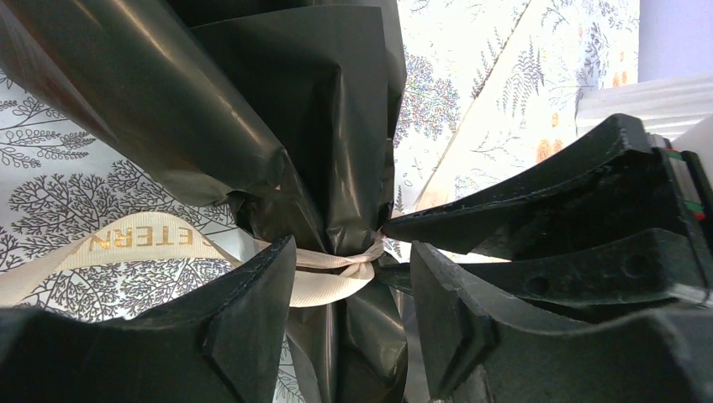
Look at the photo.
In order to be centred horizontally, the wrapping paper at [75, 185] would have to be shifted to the right.
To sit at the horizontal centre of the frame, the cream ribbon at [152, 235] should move right.
